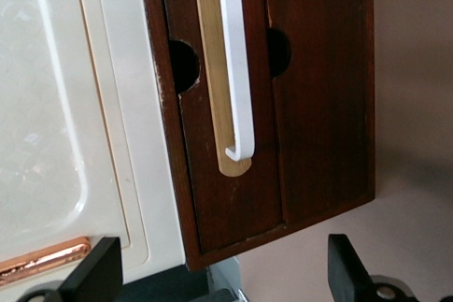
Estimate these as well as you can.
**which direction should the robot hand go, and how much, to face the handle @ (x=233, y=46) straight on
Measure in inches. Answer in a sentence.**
To point right at the handle @ (x=233, y=46), I need to shift 0.1 in right and 3.1 in up.

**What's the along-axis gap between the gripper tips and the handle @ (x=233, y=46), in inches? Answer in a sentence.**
Projected onto the approach axis, the distance from the fingertips to the handle @ (x=233, y=46) comes to 4.0 in.

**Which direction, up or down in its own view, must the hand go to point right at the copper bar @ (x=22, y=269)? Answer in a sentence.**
In this camera frame, the fingers aim at the copper bar @ (x=22, y=269) once they move down.

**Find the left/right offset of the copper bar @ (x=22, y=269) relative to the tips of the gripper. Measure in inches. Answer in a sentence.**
To line the gripper up with the copper bar @ (x=22, y=269), it needs to move 5.7 in left.

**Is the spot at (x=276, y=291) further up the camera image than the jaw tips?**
No.

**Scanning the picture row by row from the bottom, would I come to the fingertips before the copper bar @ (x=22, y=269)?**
No.

